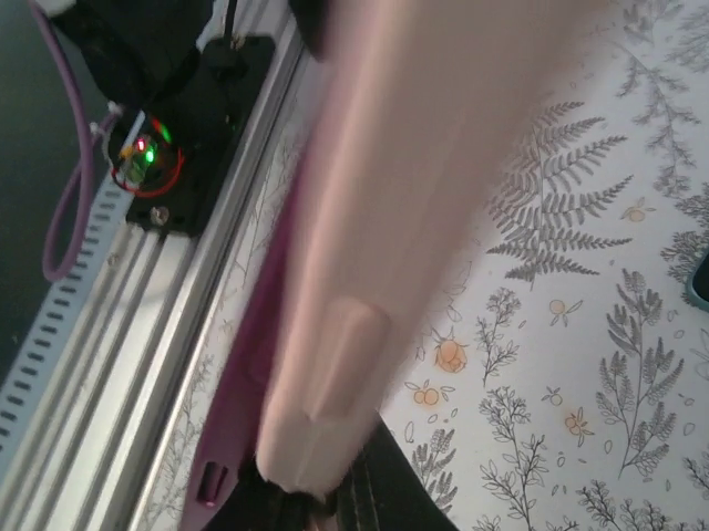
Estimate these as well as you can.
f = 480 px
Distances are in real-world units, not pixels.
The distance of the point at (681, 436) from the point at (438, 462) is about 11.7 cm.
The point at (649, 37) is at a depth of 33.7 cm.
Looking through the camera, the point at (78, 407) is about 31.6 cm away.
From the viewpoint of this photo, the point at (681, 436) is 24.0 cm away.
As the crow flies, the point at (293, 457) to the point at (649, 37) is 38.7 cm.
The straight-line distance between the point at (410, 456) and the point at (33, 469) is 25.4 cm.
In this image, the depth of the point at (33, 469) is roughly 30.3 cm.
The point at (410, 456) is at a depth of 26.2 cm.
